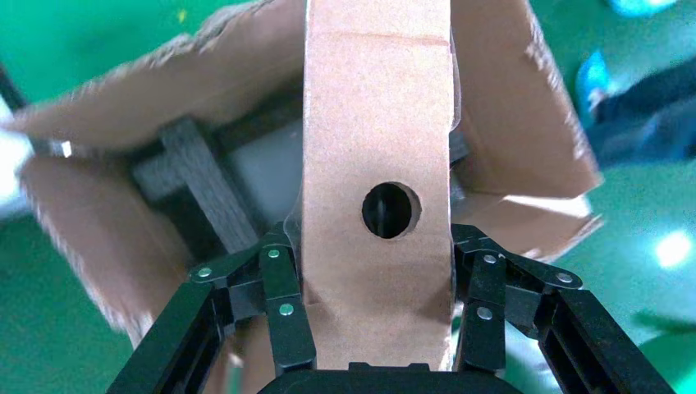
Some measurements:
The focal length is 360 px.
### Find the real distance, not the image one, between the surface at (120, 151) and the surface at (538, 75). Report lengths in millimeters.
422 millimeters

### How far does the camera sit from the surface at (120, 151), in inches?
14.6 inches

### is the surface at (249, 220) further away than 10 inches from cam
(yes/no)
yes

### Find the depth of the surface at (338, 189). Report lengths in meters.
0.117 meters

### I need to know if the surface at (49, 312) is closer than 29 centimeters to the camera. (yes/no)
no

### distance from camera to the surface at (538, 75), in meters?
0.330 meters

